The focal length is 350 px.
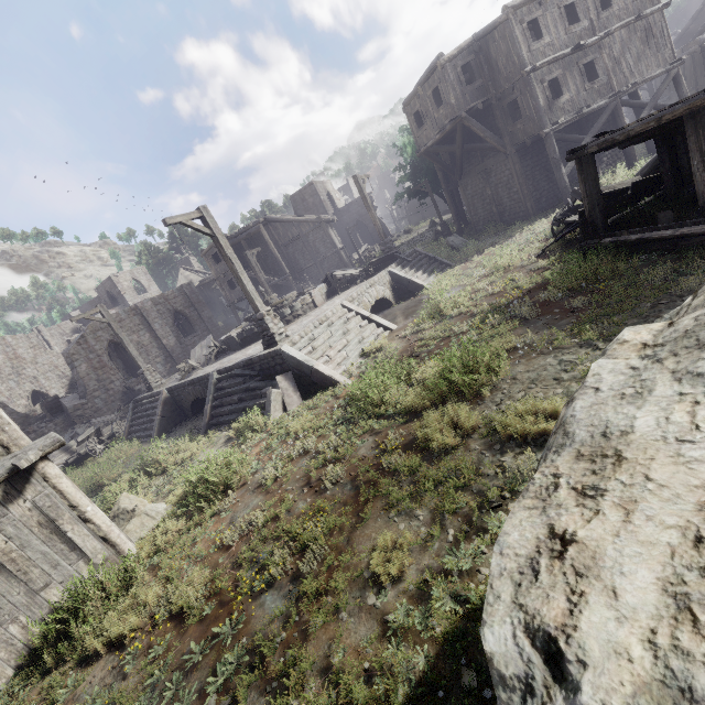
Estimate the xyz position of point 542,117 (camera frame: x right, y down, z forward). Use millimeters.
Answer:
(9299, -11509, 17250)

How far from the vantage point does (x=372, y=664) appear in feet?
9.73

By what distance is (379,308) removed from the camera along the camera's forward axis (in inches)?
658

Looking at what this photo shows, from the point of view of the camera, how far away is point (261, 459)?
8.05m

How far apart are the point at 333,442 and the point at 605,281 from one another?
6.83m

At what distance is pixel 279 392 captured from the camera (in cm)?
1029

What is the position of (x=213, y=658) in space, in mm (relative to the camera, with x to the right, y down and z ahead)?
(-1552, 3404, 3926)

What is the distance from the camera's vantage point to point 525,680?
1156mm

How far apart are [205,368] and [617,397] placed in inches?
638

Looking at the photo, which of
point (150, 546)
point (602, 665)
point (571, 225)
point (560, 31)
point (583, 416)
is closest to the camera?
point (602, 665)

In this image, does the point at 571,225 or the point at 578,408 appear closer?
the point at 578,408

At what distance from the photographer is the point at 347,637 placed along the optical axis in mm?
3420

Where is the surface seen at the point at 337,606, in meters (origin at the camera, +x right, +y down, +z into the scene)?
(-0.16, 2.69, 3.74)

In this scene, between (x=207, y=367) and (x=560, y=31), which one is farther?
(x=560, y=31)

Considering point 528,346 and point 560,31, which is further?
point 560,31

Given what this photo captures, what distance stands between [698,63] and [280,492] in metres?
38.6

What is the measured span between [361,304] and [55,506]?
11.0 meters

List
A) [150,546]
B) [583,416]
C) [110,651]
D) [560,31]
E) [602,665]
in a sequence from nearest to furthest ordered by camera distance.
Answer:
[602,665] < [583,416] < [110,651] < [150,546] < [560,31]

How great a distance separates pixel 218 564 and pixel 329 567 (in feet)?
7.07

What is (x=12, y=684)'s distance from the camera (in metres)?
5.02

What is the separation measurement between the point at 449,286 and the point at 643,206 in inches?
251

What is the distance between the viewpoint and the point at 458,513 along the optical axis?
13.5ft

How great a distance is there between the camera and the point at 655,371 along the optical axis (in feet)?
6.62
